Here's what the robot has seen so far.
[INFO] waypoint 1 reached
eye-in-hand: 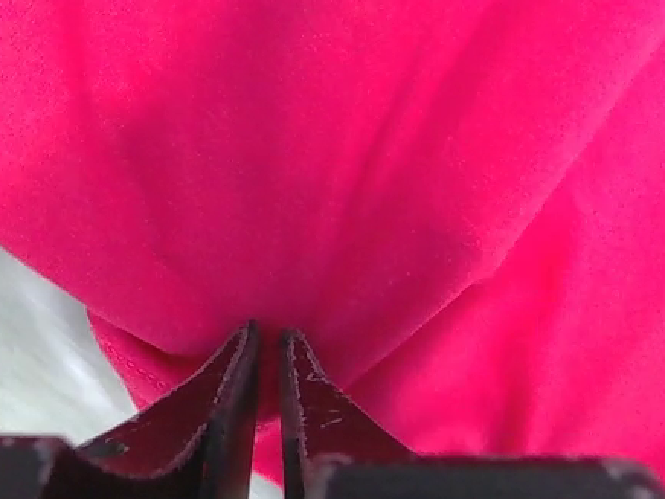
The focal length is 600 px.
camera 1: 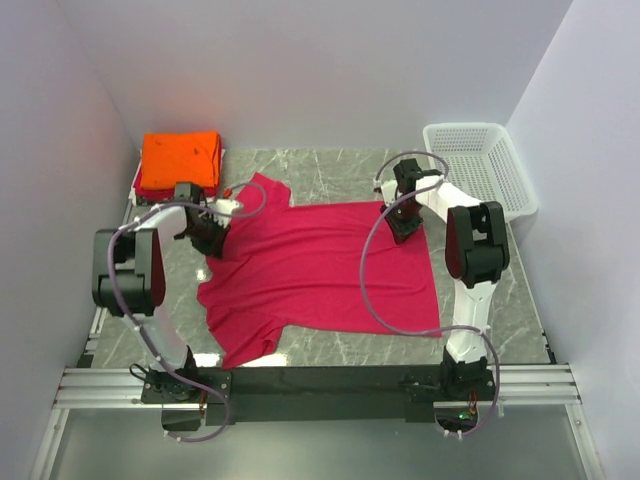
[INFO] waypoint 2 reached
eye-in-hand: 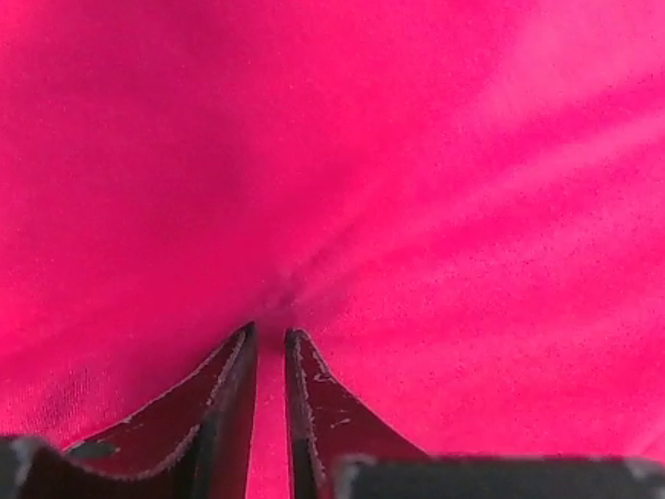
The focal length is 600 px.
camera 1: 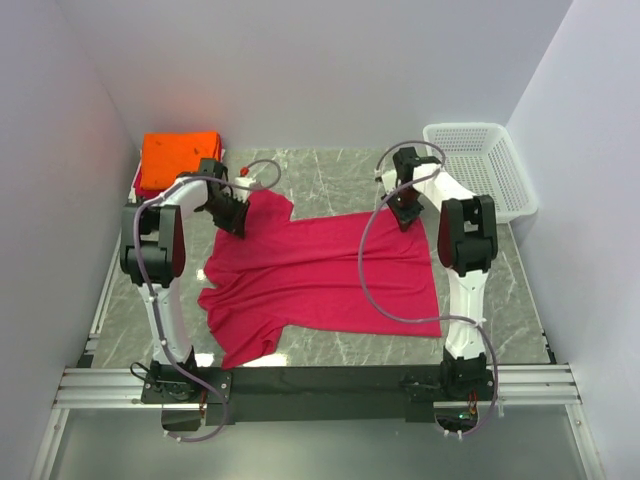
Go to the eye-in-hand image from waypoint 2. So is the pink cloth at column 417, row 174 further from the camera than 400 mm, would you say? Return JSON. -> {"value": false}
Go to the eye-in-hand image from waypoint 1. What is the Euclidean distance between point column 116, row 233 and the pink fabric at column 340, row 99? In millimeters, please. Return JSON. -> {"value_mm": 59}
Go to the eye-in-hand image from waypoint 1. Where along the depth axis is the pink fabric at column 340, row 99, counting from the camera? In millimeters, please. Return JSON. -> {"value_mm": 134}
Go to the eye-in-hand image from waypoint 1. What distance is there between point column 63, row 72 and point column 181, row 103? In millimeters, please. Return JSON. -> {"value_mm": 24}
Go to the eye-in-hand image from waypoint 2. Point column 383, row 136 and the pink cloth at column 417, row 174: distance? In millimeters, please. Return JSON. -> {"value_mm": 13}
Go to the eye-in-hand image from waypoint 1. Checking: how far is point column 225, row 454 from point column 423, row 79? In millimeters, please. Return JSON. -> {"value_mm": 97}
